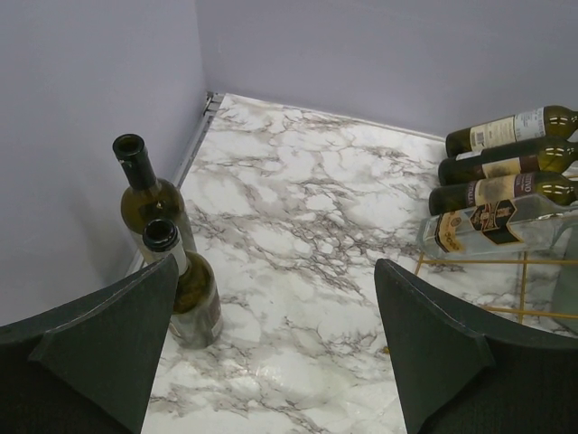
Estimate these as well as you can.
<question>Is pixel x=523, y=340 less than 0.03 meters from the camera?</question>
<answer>No</answer>
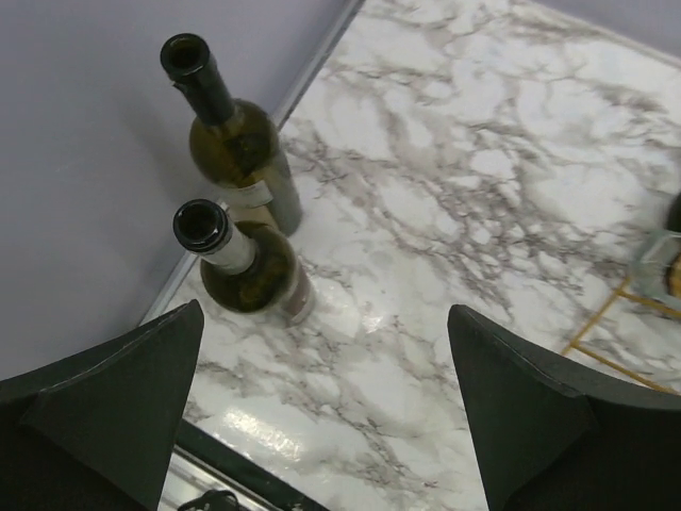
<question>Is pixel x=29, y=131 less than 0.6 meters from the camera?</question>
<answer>Yes</answer>
